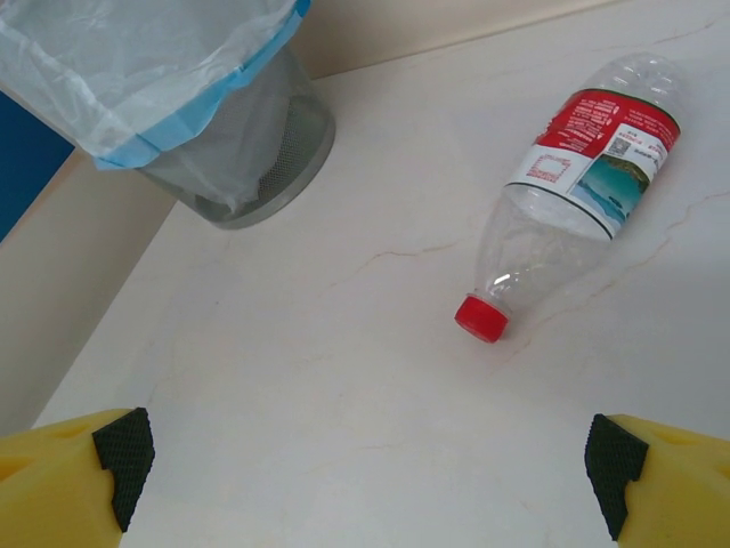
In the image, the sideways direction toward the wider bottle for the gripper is right.
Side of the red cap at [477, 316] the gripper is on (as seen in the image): left
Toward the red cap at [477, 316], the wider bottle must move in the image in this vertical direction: down.
